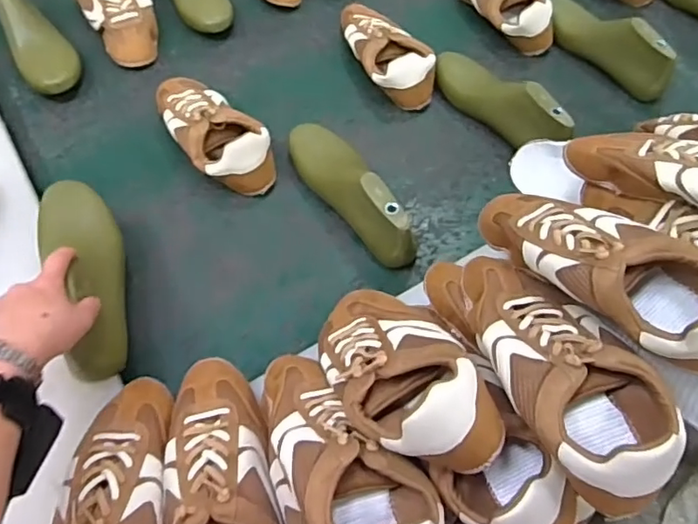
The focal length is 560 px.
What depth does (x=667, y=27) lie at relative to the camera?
969 millimetres

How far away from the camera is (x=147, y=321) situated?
0.66 m

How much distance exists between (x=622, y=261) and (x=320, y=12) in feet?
2.39

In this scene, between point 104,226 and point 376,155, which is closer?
point 104,226

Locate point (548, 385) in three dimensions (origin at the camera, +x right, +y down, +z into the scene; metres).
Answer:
(0.144, 0.089, 0.395)

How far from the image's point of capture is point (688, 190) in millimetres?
444

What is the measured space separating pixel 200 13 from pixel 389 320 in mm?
647

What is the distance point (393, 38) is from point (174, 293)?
1.609ft

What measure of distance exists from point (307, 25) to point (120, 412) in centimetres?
68.6

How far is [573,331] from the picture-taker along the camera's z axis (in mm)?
440

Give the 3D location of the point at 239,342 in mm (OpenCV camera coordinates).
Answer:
(-125, 92, 645)

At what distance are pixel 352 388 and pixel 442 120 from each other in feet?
1.64

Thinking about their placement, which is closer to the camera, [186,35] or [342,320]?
[342,320]

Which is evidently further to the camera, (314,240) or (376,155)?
(376,155)

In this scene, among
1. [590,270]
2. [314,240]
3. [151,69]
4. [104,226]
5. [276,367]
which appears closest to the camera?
[590,270]

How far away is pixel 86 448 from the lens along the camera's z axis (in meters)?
0.50

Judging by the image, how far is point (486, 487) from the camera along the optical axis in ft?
1.52

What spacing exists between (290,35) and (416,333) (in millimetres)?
632

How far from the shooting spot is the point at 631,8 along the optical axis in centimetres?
96.6

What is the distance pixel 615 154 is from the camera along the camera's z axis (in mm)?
491

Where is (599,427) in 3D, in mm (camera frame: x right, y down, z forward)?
(188, 124, 410)

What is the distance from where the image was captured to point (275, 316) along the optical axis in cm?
66.3

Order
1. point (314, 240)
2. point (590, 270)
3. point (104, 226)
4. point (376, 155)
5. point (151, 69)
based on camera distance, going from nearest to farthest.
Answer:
point (590, 270)
point (104, 226)
point (314, 240)
point (376, 155)
point (151, 69)
